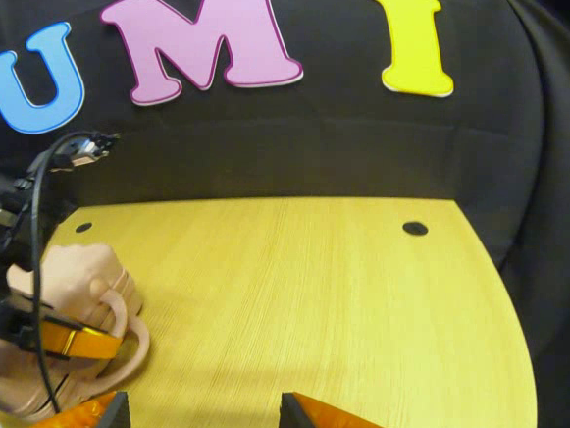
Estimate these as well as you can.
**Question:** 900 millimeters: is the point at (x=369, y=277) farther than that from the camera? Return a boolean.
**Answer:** False

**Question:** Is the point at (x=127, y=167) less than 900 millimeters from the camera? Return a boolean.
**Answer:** True

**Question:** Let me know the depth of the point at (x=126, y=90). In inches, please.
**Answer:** 22.4 inches, roughly.

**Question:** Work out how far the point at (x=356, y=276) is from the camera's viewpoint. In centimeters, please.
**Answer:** Roughly 50.2 centimeters from the viewpoint.

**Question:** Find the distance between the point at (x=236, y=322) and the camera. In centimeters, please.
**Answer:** Around 42.3 centimeters.

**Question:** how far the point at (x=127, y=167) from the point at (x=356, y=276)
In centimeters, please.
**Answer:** Close to 61.1 centimeters.

